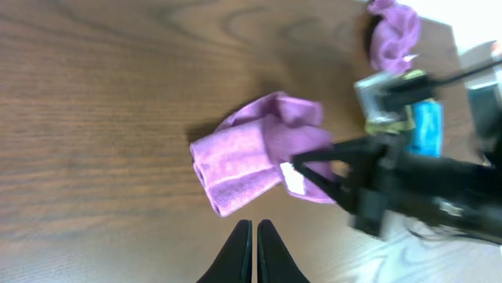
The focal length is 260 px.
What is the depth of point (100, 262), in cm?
25.3
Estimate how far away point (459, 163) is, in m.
0.202
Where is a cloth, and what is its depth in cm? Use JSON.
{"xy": [272, 130], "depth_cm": 29.3}
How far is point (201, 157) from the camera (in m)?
0.282
